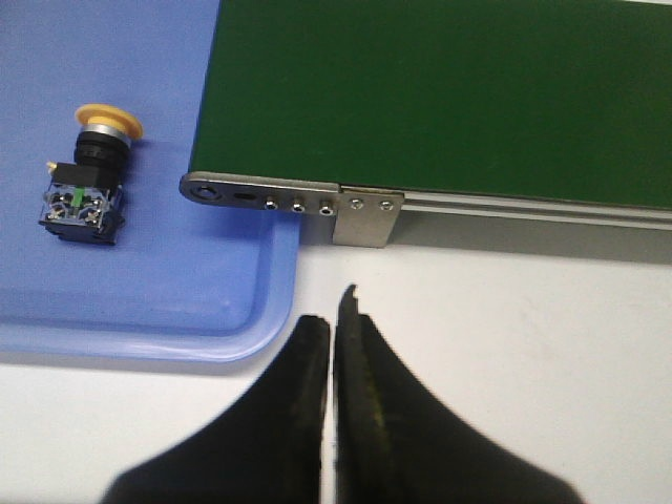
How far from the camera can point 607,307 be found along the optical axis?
32.3 cm

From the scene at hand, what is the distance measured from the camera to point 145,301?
298 millimetres

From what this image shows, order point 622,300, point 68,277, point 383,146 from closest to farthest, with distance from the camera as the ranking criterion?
point 383,146 < point 68,277 < point 622,300

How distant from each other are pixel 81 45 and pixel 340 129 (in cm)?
21.8

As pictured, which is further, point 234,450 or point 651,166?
point 651,166

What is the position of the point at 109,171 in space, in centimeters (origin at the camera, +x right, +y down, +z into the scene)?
(-13.1, -3.3, 29.9)

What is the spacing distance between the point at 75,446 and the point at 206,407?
0.066 m

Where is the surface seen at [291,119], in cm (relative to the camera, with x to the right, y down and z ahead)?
(-2.4, -5.8, 27.3)

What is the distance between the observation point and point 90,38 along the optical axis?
1.210 feet

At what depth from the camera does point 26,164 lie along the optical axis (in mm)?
326

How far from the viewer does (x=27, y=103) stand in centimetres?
34.4

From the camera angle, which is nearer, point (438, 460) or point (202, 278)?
point (438, 460)

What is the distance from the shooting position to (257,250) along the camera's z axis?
0.316 metres

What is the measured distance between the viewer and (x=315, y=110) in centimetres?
27.7

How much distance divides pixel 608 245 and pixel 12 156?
1.270 ft

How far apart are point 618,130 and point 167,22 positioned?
310mm

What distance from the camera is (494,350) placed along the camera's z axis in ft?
1.007

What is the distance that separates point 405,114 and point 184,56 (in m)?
0.181

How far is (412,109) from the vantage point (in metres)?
0.282

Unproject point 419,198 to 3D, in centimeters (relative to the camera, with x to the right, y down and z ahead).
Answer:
(4.3, -1.5, 26.7)

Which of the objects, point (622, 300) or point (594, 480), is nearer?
point (594, 480)

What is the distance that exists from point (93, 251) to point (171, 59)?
14.9 centimetres

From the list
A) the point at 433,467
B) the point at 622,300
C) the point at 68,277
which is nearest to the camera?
the point at 433,467
